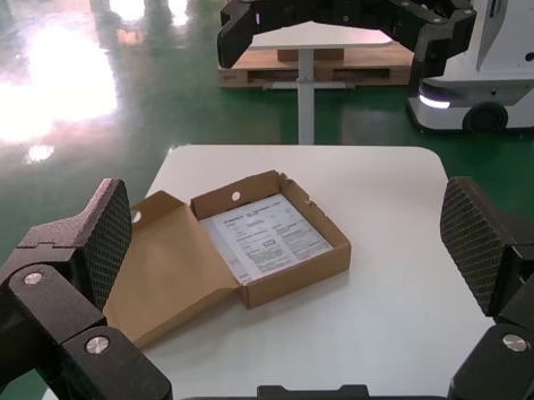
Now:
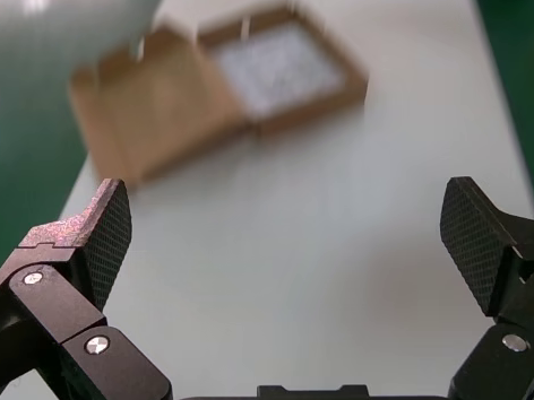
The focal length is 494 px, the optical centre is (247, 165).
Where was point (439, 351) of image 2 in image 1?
out of view
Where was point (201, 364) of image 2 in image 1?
out of view
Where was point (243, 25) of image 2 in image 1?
[235, 188]
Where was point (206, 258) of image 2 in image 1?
out of view
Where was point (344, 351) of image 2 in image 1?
out of view
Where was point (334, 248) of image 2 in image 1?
out of view
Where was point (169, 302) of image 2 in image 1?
out of view
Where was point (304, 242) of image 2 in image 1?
out of view
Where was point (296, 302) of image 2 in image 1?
out of view
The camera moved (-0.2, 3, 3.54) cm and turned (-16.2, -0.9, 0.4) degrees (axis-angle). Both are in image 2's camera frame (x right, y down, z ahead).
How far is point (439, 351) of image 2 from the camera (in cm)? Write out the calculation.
Same point in image 1: out of view, so can't triangulate
Depth by eye ≈ 44.4 cm
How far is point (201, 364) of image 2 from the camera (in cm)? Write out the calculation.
Same point in image 1: out of view, so can't triangulate
Depth by eye ≈ 45.2 cm
